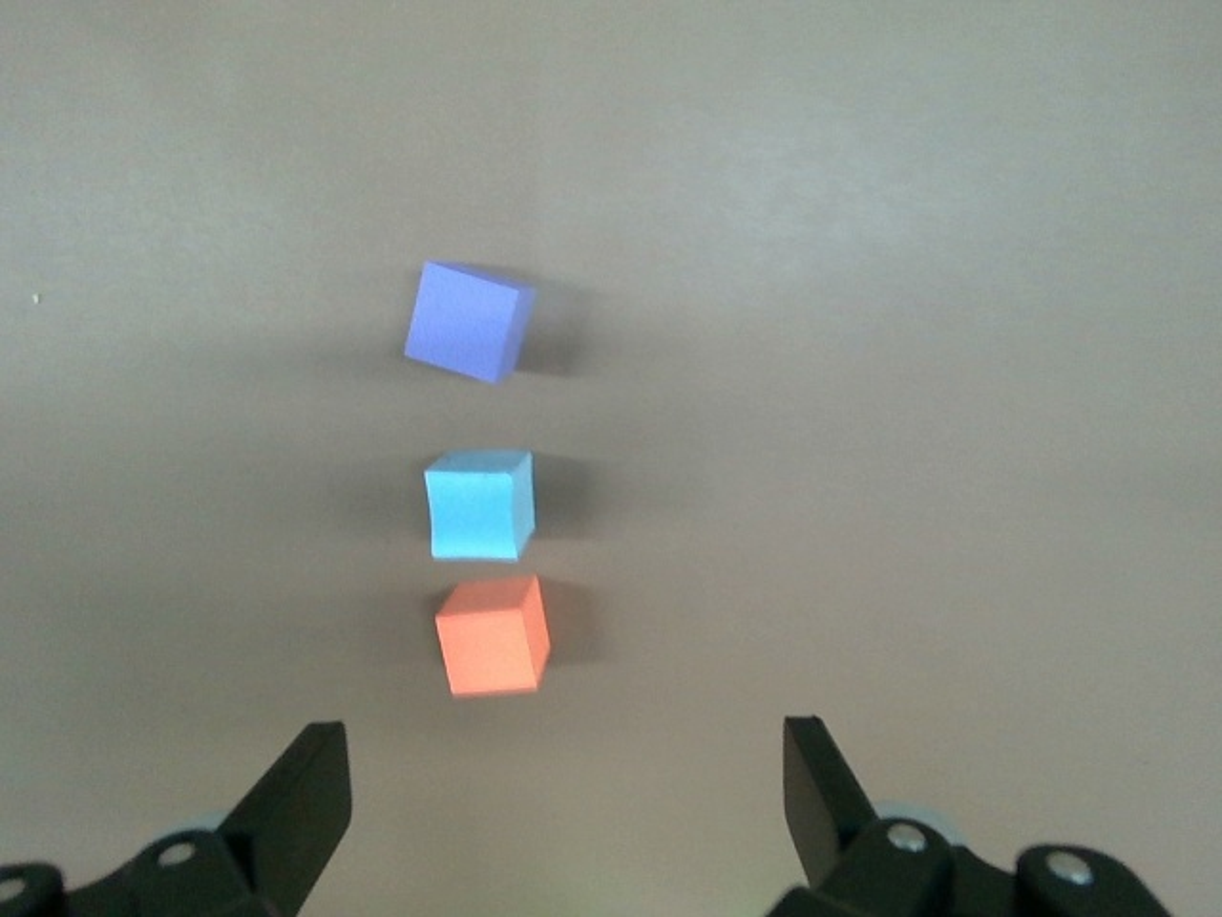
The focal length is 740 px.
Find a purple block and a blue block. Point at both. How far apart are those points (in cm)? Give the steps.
Purple block: pixel (468, 321), depth ≈ 47.2 cm
Blue block: pixel (480, 505), depth ≈ 49.7 cm
Gap across the image ≈ 11.9 cm
Depth gap = 49.7 - 47.2 = 2.5 cm
Total distance = √(gap across the image² + depth gap²) = √(11.9² + 2.5²) = 12.2 cm
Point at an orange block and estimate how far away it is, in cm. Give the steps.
Location: (493, 637)
Edges: (487, 579), (500, 695)
Apparent size = √((500 - 487)² + (695 - 579)²) = 117 px
Real size ≈ 8.7 cm
Depth = focal length × real size / apparent size = 740 × 8.7 / 117 = 55.0 cm
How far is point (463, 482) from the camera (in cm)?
49.5
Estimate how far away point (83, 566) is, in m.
0.61
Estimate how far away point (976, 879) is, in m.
0.10
